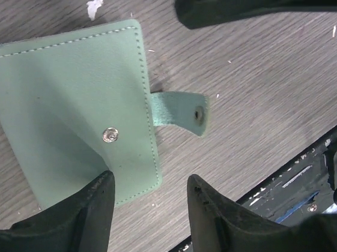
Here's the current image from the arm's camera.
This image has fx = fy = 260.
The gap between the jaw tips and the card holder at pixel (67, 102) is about 6.1 centimetres.
